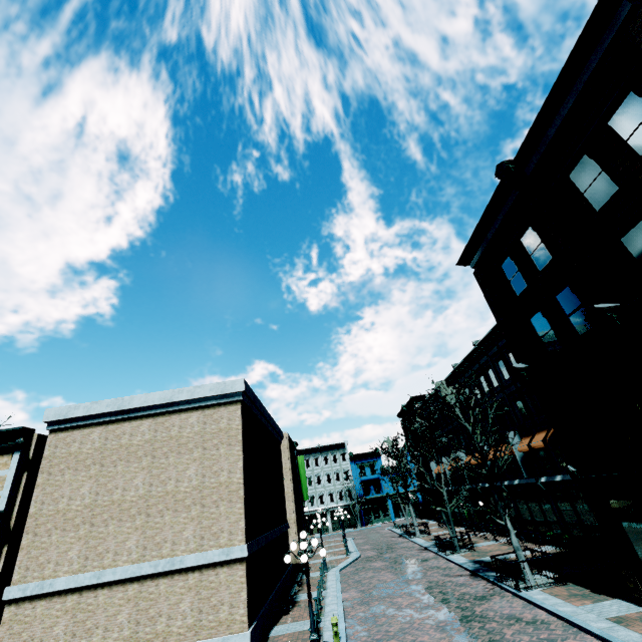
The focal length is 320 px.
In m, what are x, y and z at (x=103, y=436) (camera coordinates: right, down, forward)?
(-10.28, 5.48, 15.20)

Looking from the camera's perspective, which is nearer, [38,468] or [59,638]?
[59,638]

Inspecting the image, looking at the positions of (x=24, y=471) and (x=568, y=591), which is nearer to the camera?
(x=568, y=591)

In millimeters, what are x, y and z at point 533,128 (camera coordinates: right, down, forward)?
(7637, -6915, 11555)

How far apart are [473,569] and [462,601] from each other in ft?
15.7

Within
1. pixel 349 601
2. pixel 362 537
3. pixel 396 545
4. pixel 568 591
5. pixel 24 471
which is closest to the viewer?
pixel 568 591

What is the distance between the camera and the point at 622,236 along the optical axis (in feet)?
31.8

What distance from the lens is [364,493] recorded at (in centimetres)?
5528

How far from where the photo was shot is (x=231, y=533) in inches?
519

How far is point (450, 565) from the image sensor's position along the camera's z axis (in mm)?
20203

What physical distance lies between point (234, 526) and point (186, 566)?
216cm

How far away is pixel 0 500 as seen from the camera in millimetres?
13844

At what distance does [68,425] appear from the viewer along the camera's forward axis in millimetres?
15391

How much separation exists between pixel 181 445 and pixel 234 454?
2569 millimetres

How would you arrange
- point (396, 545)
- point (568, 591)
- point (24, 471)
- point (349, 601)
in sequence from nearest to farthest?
point (568, 591), point (24, 471), point (349, 601), point (396, 545)

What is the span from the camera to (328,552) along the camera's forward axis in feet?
108

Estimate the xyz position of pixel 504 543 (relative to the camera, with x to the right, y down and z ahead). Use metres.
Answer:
(12.94, 15.70, 22.69)

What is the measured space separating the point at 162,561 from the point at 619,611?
53.0 feet

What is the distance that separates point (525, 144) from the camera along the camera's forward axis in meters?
12.1

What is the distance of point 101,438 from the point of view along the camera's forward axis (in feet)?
49.7

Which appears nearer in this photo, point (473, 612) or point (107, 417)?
point (473, 612)

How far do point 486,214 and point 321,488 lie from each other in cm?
5390

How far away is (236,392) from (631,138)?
1707 cm
